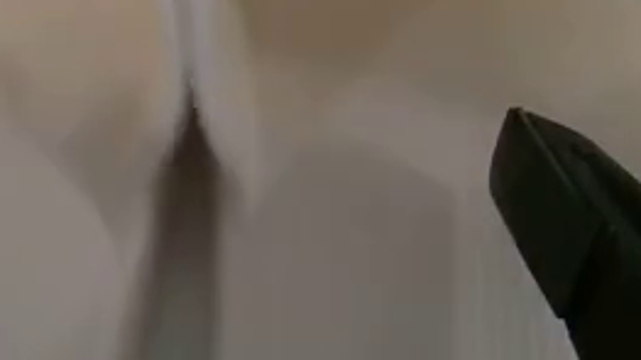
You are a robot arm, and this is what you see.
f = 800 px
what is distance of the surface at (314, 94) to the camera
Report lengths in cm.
18.9 centimeters
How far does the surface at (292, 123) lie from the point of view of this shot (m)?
0.185 meters
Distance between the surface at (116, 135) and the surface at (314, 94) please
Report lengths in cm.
4.7 centimeters
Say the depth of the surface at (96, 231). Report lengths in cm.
16.8 centimeters
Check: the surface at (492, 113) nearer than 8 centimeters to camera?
no
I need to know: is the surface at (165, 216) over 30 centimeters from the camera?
no
